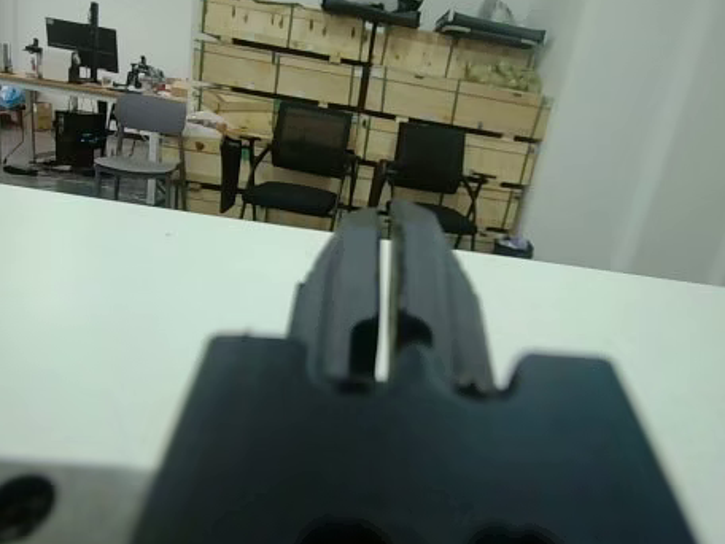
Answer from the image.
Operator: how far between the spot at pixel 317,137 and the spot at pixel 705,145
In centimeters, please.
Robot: 208.0
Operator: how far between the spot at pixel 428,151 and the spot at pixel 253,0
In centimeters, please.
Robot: 144.1
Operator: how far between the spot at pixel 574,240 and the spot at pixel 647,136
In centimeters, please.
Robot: 66.7
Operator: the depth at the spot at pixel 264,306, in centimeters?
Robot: 41.0
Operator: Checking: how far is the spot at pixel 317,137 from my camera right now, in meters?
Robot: 2.672
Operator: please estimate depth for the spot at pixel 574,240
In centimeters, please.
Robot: 264.5
